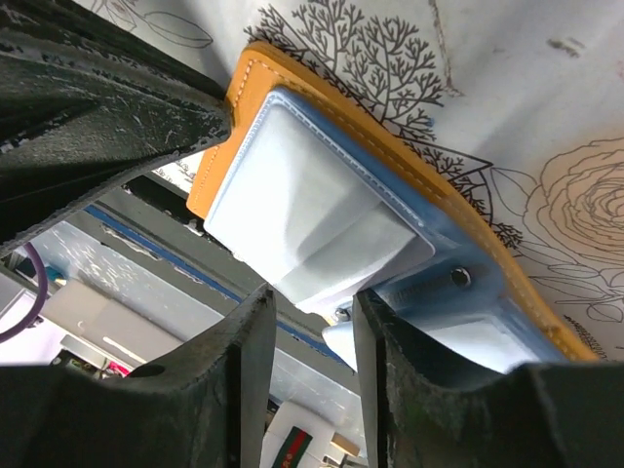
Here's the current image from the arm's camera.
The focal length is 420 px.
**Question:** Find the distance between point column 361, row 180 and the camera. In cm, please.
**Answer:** 10.6

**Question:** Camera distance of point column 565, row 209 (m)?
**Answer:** 0.092

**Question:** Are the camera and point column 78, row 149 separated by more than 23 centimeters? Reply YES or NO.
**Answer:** NO

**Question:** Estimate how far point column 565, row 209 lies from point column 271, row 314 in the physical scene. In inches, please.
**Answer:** 3.5

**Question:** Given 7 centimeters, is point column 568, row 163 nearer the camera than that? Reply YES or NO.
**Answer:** NO

